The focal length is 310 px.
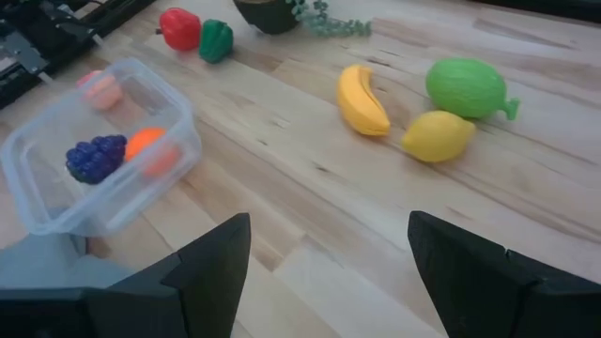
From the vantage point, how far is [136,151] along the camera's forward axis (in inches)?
12.19

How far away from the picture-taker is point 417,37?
36.7cm

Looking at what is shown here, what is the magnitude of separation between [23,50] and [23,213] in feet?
1.430

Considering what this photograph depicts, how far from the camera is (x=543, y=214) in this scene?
0.753 feet

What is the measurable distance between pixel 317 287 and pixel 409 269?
0.072 metres

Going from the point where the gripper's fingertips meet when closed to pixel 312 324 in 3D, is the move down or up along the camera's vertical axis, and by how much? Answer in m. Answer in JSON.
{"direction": "down", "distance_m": 0.095}

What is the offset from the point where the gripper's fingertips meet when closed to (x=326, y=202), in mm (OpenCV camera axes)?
(11, 10, 167)

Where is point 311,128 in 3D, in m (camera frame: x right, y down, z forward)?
(0.009, -0.046, 0.326)

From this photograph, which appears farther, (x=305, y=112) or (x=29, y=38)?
(x=29, y=38)

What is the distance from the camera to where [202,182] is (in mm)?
320

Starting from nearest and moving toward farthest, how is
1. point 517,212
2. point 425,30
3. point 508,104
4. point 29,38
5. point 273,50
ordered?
point 517,212
point 508,104
point 425,30
point 273,50
point 29,38

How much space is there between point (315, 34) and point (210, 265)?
0.404 metres

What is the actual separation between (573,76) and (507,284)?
1.095 feet

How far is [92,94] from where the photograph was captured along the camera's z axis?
1.148 ft

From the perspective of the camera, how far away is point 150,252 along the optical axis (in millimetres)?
288

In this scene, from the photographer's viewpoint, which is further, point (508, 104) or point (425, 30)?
point (425, 30)

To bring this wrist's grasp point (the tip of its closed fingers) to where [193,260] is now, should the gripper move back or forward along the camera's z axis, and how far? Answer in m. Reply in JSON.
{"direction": "back", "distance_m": 0.040}

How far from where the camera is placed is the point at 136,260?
0.939 ft

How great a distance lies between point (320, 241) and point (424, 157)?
0.372 ft

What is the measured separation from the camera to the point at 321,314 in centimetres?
22.7

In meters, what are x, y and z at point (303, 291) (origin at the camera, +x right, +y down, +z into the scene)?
(0.001, 0.095, 0.238)

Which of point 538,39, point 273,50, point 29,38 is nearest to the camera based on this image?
point 538,39

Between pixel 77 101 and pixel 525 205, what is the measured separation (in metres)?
0.456

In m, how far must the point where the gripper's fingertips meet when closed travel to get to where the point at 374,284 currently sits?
0.145

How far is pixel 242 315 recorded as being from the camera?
0.239 meters

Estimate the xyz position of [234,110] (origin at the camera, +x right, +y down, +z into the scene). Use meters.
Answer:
(-0.082, -0.073, 0.368)

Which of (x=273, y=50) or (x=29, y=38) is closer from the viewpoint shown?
(x=273, y=50)
